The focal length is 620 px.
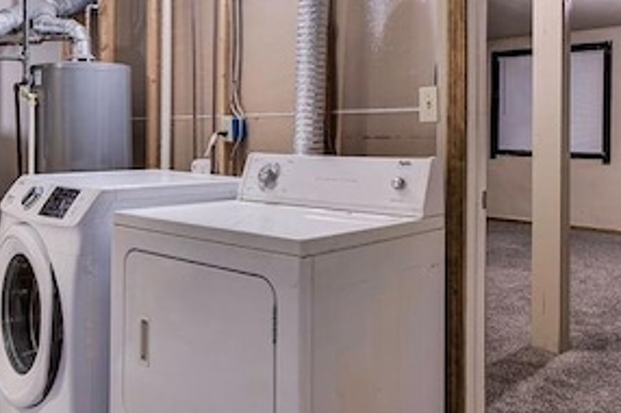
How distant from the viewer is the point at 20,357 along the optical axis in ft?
7.36

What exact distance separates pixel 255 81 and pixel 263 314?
145 centimetres

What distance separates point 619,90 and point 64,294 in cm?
648

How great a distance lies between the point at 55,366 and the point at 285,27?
1540mm

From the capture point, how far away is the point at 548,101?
331 centimetres

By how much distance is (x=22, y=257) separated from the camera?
2.20 metres

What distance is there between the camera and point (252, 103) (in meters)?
2.71

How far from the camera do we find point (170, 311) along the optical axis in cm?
172

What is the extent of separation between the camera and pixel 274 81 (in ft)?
8.59

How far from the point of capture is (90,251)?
1.93m

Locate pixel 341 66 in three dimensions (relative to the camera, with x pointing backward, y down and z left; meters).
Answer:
(-2.36, -0.55, -0.12)

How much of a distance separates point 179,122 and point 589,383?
2.28 meters

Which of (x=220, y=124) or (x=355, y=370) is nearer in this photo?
(x=355, y=370)

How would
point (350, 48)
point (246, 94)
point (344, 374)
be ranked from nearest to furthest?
point (344, 374)
point (350, 48)
point (246, 94)

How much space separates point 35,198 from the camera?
2.15 metres

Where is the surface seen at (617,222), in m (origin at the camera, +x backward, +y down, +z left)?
(-7.06, 0.12, -3.27)

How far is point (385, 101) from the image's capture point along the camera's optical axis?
7.34 ft

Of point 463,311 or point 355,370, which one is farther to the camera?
point 463,311

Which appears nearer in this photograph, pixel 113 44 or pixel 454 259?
pixel 454 259

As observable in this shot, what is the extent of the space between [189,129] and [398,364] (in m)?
1.75

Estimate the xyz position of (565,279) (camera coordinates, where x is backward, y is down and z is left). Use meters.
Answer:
(-3.45, 0.35, -1.32)

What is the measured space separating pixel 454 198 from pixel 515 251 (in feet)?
14.2

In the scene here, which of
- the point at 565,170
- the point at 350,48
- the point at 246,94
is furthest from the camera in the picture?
the point at 565,170
